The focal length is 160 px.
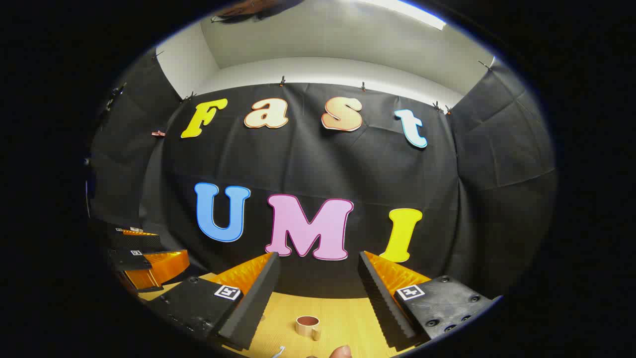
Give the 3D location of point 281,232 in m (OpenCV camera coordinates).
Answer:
(-0.145, 0.217, 0.580)

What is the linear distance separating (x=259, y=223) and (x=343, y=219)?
342 mm

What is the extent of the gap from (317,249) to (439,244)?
1.992 ft

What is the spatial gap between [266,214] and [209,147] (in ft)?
1.533

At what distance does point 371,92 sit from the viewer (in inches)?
27.41

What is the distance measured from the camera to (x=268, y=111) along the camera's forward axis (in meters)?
0.679

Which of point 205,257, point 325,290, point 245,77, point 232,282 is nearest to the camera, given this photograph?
point 232,282

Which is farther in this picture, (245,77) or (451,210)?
(245,77)

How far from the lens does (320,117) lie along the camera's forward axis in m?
0.661

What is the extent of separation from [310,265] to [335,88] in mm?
941

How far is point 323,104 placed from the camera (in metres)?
0.669

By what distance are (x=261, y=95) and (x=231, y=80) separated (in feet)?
0.840

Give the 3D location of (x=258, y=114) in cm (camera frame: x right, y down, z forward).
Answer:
(-29.6, -38.4, 67.7)

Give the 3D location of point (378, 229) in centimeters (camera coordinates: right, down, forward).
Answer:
(23.6, 20.9, 57.9)

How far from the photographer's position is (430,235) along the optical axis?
1.884ft

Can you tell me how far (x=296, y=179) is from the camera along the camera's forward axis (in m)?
0.620

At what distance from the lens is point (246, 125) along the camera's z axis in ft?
2.184

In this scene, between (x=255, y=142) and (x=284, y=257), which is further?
(x=255, y=142)

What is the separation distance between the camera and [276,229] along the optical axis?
1.916 ft

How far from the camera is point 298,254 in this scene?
22.09 inches

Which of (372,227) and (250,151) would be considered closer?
(372,227)

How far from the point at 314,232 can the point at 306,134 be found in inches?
17.92

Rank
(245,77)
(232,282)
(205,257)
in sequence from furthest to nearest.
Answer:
(245,77) → (205,257) → (232,282)
